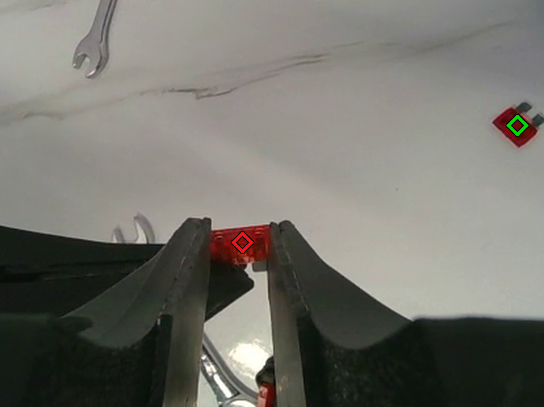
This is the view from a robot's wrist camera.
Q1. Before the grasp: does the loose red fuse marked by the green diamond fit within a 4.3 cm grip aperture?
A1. Yes.

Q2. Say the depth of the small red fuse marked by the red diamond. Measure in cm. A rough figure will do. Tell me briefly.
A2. Estimated at 15 cm.

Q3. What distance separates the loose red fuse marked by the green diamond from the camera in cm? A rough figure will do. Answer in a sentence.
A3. Its depth is about 26 cm.

